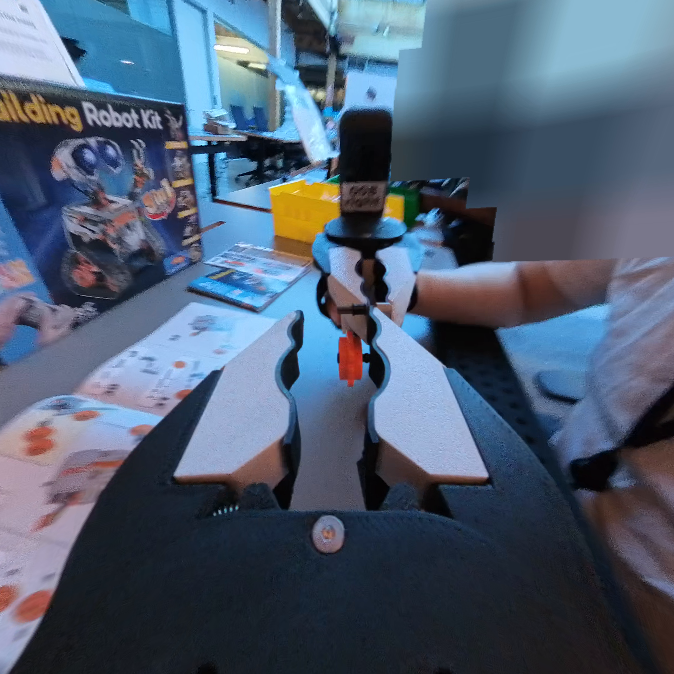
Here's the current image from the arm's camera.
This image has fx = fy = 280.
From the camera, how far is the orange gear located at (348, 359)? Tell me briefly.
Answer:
I'd say 7.1 inches.
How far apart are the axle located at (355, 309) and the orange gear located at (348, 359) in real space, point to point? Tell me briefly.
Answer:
About 1.3 inches apart.
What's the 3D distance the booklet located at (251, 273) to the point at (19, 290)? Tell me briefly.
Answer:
It's about 11.1 inches.
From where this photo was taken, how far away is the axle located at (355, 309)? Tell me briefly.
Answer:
The axle located at (355, 309) sits about 6.4 inches away.
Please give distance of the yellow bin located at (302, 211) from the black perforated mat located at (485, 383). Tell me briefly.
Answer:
20.0 inches
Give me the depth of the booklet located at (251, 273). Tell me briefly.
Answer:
Close to 19.5 inches.
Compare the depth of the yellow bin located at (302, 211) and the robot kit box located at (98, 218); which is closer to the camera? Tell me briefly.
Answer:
Looks like the robot kit box.
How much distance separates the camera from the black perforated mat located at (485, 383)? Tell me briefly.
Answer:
It's roughly 12.4 inches from the lens.
